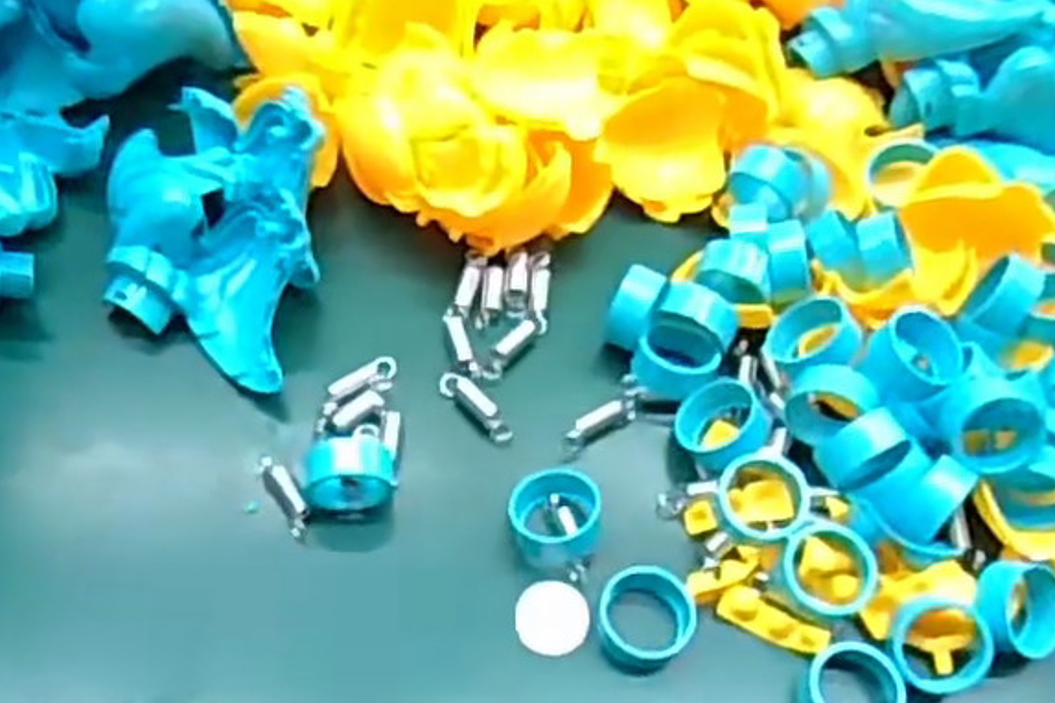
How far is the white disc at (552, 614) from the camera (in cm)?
32.0
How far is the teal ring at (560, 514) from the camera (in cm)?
32.7
